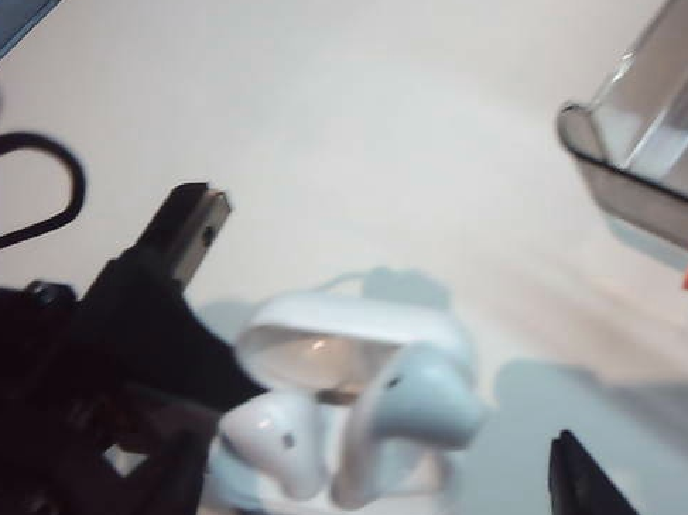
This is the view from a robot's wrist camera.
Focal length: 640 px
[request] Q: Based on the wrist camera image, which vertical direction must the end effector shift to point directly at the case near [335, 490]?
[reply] Needs to go down.
